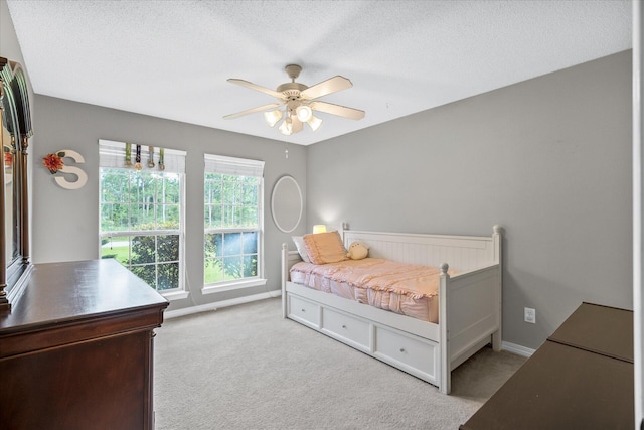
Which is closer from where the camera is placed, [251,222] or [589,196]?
[589,196]

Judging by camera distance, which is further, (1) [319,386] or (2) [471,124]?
(2) [471,124]

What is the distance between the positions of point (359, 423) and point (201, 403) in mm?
1027

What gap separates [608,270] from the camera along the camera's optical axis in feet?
7.57

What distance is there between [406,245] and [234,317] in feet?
6.98

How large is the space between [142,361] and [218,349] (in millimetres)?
1973

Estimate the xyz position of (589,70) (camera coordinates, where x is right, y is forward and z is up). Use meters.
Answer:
(1.99, 2.39, 1.07)

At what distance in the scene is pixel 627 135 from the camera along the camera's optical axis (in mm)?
2211

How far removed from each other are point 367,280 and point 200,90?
2233 millimetres

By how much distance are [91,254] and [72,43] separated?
2.04 m

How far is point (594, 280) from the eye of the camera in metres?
2.37

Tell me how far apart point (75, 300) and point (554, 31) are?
2.84 m

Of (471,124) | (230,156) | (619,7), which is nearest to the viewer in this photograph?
(619,7)

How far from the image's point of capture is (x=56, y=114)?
3.04 meters

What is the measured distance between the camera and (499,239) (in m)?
2.80

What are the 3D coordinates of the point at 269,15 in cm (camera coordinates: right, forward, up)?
(-30, 181, 112)

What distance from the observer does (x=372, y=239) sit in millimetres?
3969

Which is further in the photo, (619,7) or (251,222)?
(251,222)

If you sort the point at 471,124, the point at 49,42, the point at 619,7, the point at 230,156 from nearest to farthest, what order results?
the point at 619,7 → the point at 49,42 → the point at 471,124 → the point at 230,156

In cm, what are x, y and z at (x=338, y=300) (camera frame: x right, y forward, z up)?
(15, 298, -80)

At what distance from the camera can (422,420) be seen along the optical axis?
192 centimetres

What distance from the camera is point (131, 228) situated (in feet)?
11.7

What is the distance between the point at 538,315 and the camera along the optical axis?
104 inches
